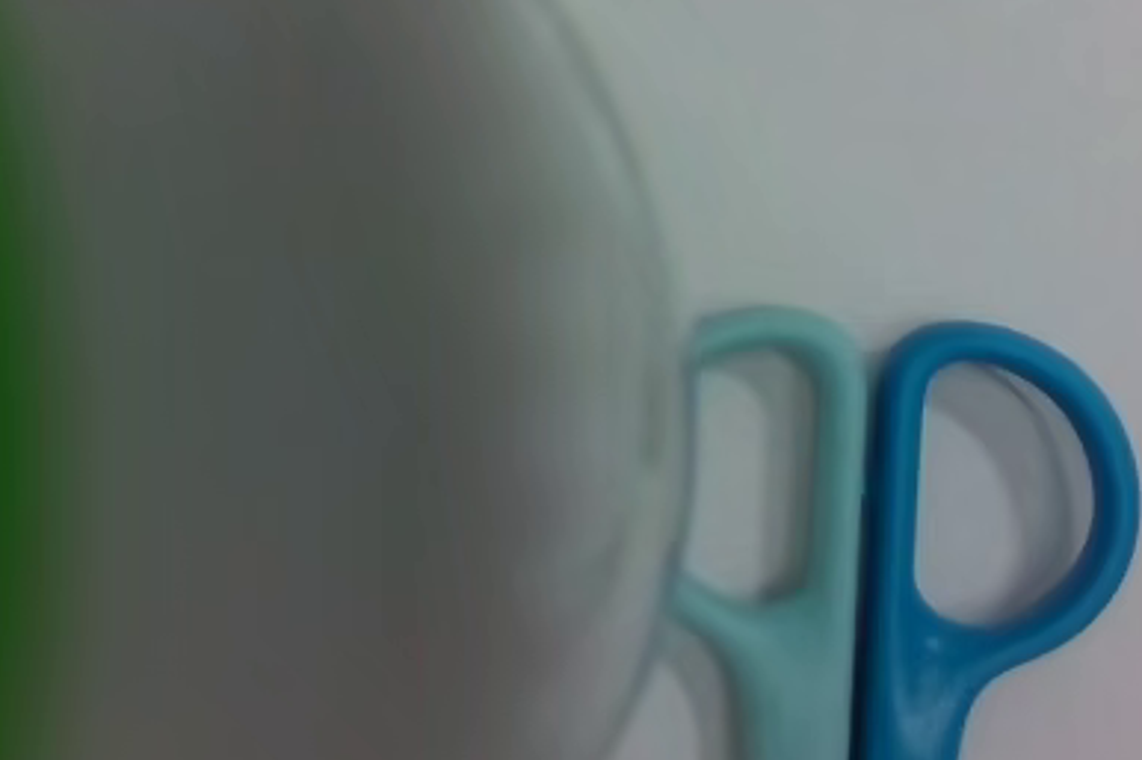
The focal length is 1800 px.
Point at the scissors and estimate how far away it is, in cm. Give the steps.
Position in the image: (853, 681)
Endpoints: (675, 607), (1079, 632)
Apparent size = √((1079 − 675)² + (632 − 607)²) = 405 px
True size ≈ 4.2 cm
Depth = focal length × true size ÷ apparent size = 1800 × 4.2 ÷ 405 = 18.7 cm
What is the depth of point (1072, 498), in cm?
19.4
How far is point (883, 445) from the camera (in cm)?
19.0
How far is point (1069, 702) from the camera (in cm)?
19.2
